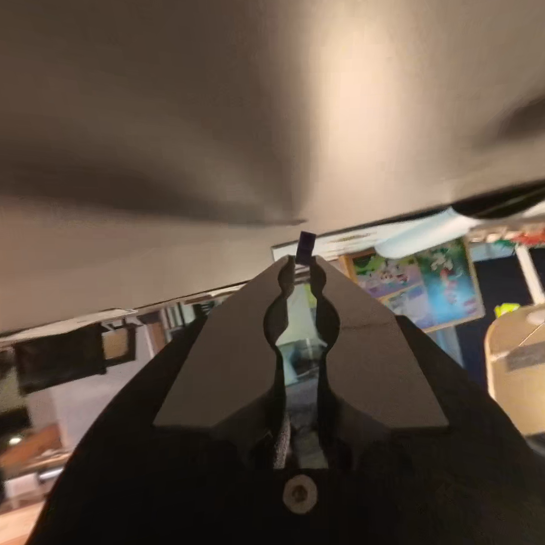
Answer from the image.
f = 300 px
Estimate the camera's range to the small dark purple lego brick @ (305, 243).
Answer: Approx. 5.5 inches
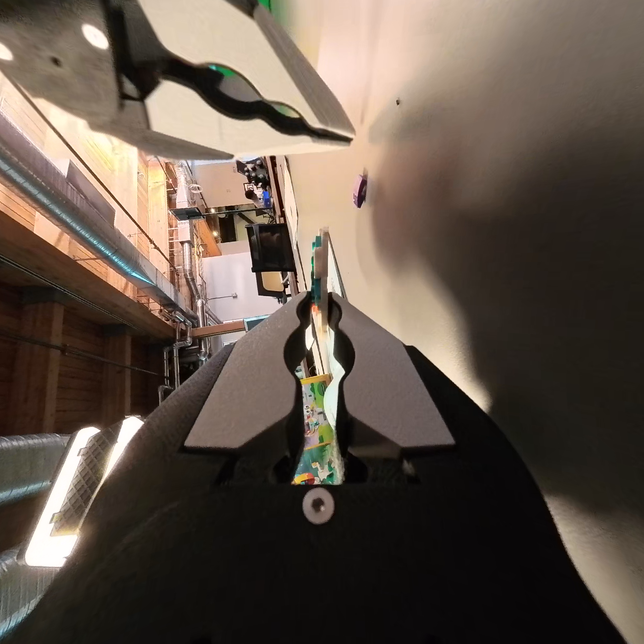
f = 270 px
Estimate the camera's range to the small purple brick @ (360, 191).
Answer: Approx. 6.2 inches
